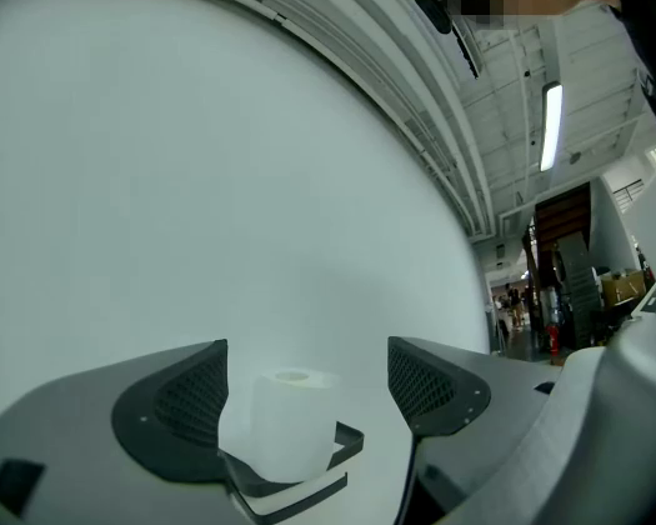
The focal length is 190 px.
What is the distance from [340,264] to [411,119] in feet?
5.086

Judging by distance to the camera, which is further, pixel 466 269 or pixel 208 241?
pixel 466 269

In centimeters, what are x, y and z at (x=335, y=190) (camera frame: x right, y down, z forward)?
(2.0, -17.7, 44.5)

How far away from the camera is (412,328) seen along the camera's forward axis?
1.796ft

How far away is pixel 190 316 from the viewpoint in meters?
0.181

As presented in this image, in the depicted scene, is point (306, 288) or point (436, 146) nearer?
point (306, 288)

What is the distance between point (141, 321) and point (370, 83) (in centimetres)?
159.9

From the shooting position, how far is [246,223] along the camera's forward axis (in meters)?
0.260

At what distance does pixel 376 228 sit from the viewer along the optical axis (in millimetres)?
537

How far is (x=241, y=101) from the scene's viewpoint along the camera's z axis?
1.005ft

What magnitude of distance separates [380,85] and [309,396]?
63.93 inches

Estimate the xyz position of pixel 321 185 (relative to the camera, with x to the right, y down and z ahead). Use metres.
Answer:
(-0.013, -0.176, 0.411)

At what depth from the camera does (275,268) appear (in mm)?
277

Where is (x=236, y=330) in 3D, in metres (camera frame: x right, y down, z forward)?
(-0.113, 0.087, 0.214)

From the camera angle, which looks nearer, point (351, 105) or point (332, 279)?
point (332, 279)

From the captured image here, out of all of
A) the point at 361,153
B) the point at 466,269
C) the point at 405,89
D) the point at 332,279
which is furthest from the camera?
the point at 466,269

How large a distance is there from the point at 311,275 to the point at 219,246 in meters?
0.157

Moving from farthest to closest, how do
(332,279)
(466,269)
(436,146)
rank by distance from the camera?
(466,269), (436,146), (332,279)

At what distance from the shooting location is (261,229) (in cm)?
27.6

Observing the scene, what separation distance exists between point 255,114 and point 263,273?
35.2 cm

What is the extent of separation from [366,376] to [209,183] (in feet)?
1.476

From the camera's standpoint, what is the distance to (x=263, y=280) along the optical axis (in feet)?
0.844

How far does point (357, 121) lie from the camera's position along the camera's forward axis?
753 millimetres
